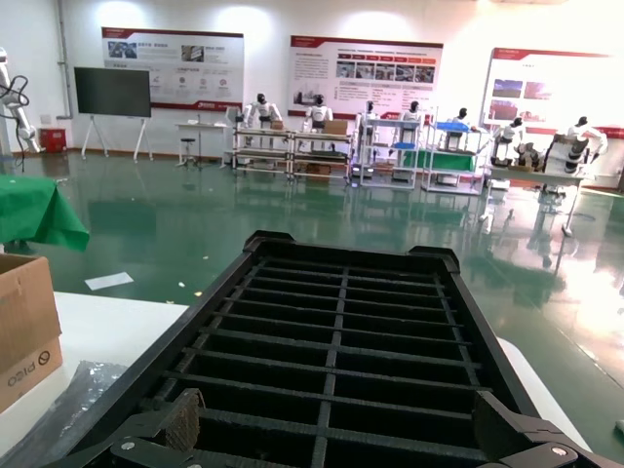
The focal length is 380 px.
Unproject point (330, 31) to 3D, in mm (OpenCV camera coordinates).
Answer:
(254, -3258, 6038)

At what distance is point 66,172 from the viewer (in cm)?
576.7

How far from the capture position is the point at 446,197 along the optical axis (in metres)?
5.909

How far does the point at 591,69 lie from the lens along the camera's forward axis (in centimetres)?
554.4

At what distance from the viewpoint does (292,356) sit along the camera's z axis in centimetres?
40.5

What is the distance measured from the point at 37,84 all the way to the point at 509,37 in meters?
7.503

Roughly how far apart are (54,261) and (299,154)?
4140 millimetres

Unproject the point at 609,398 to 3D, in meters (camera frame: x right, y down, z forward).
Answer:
(1.366, 0.748, 1.745)

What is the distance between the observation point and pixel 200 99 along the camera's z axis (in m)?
6.542

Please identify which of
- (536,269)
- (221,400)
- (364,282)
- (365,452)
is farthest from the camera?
(536,269)

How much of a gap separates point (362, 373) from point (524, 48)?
681.1 cm

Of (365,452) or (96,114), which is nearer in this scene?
(365,452)

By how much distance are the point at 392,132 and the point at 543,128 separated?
7.535 feet

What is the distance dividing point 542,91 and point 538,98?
0.120 metres

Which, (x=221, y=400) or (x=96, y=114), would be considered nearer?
(x=221, y=400)

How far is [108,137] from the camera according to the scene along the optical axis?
671.9 cm

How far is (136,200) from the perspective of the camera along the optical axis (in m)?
4.552

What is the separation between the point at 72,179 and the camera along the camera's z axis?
5.342 m

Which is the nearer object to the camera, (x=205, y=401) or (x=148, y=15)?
(x=205, y=401)

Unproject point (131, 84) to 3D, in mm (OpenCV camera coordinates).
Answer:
(-3012, -2507, 6238)

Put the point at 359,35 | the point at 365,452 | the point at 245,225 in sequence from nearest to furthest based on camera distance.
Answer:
the point at 365,452 → the point at 245,225 → the point at 359,35

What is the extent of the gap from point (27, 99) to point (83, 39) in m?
4.691

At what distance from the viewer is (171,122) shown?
665.6cm
